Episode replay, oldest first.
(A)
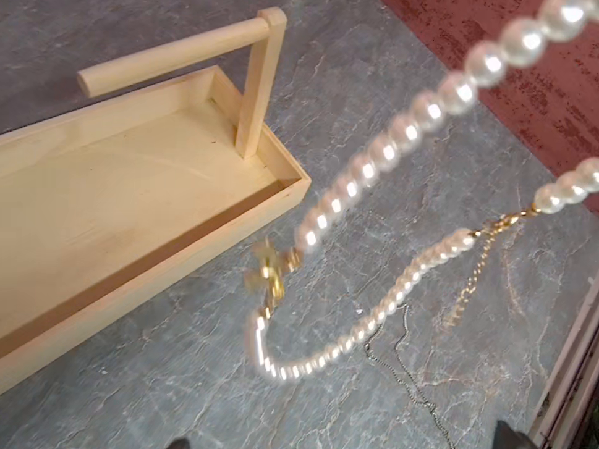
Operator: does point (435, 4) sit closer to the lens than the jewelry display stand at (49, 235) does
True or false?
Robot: false
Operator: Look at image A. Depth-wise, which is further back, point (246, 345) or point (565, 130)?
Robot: point (565, 130)
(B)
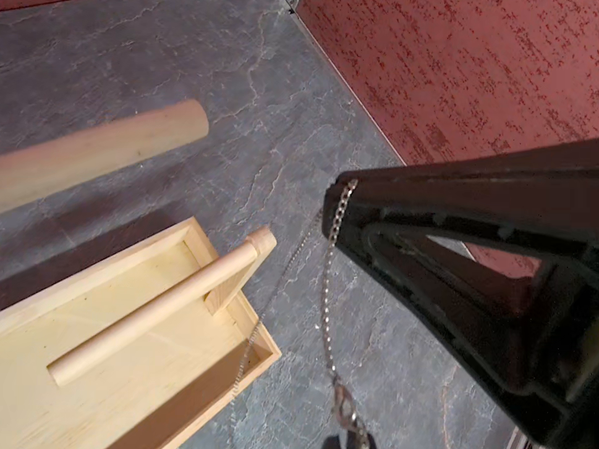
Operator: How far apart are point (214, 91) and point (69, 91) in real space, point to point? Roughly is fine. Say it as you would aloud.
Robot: one hundred fifty-two millimetres
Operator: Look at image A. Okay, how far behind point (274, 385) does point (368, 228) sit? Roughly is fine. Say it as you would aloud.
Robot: ninety-seven millimetres
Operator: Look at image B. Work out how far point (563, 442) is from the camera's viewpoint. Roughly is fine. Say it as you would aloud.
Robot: ninety-four millimetres
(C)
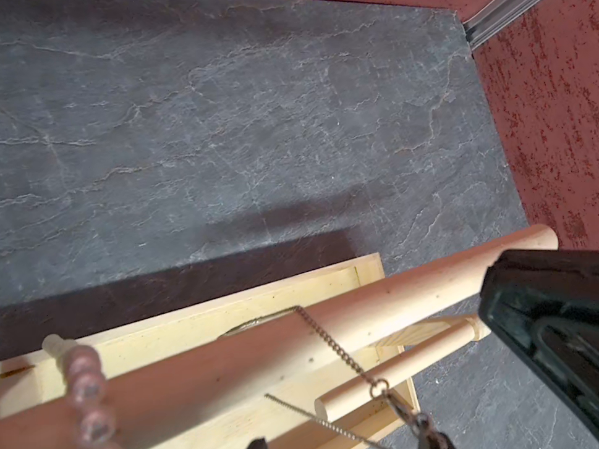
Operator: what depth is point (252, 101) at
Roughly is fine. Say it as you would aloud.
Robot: four hundred twenty millimetres
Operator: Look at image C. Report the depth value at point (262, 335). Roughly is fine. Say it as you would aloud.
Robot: one hundred twenty-one millimetres
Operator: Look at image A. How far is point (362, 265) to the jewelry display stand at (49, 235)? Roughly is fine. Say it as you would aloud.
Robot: two hundred sixty-three millimetres
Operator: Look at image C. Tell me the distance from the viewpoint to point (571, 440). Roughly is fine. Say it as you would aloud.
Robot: five hundred thirty-eight millimetres
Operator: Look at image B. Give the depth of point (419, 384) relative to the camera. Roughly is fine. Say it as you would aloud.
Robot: four hundred eighty-six millimetres
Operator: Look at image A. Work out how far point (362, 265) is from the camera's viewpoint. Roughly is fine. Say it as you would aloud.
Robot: four hundred eleven millimetres
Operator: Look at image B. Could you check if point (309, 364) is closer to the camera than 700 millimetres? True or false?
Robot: true
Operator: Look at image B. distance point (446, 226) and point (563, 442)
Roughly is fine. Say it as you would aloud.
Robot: fifty-seven millimetres
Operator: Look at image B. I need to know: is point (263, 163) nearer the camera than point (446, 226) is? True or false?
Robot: false
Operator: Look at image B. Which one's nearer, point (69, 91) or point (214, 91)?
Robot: point (69, 91)
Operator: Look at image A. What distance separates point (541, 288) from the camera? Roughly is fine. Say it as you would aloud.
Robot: four hundred sixty-four millimetres
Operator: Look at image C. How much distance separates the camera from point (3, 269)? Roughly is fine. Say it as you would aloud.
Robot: three hundred seven millimetres
